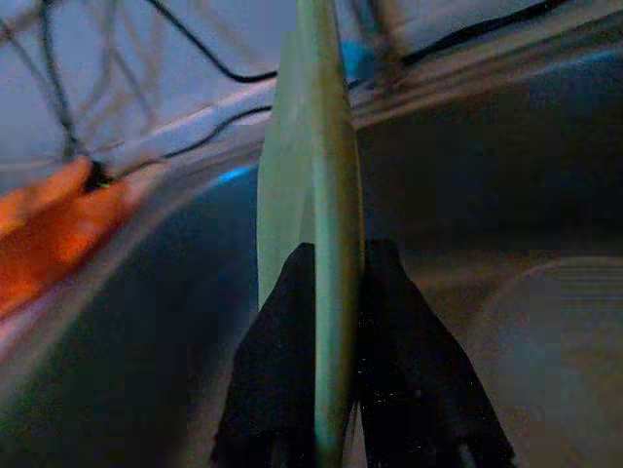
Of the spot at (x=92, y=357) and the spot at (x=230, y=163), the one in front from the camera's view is the spot at (x=92, y=357).
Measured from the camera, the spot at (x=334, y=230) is 64mm away.
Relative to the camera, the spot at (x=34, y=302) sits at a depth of 317mm.
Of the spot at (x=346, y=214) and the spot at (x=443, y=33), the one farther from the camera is the spot at (x=443, y=33).
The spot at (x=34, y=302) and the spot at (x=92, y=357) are 75mm apart.
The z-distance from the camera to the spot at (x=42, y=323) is 290mm.
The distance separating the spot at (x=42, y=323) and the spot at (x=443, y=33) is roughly 406mm.
